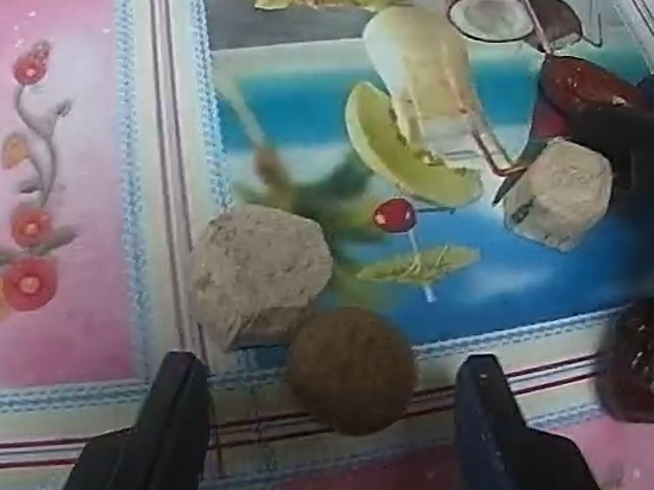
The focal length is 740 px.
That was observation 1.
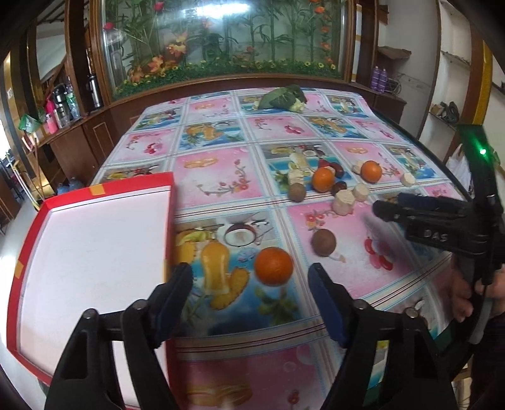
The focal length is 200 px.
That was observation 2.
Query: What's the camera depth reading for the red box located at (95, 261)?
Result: The depth is 162 mm.
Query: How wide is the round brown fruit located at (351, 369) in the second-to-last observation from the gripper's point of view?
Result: I'd put it at 23 mm.
